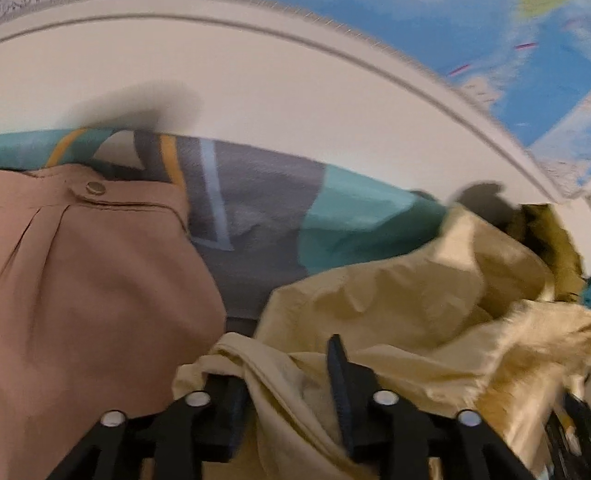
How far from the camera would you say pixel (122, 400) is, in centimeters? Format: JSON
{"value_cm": 11.2}
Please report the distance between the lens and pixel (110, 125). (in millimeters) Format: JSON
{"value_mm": 167}
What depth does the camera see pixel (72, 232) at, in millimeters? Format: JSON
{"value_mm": 144}
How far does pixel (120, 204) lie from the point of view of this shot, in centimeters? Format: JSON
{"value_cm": 17.2}
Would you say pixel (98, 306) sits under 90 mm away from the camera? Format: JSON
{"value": false}
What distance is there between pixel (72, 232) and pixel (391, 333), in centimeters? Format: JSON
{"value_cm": 24.3}
